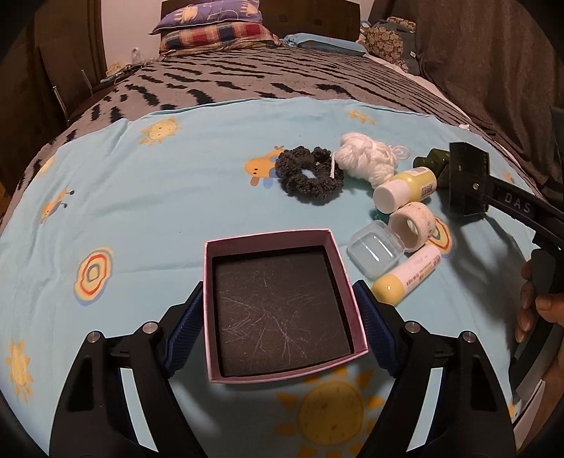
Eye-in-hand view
Could you work out the distance between the tape roll at 414,225 and the open pink box at 347,282 (inches)?

2.9

Range to the yellow tube at 406,275 (inches)?

4.7

How far does the camera sit from the open pink box at 347,282 (inches)?

4.1

Does the camera see the tape roll at 414,225 at a greater distance than the blue patterned sheet at 140,211?

No.

From the camera, how far is the yellow bottle at 405,188 (inches)?

5.9

Give me the depth of the point at 189,282. Answer in inches.

5.0

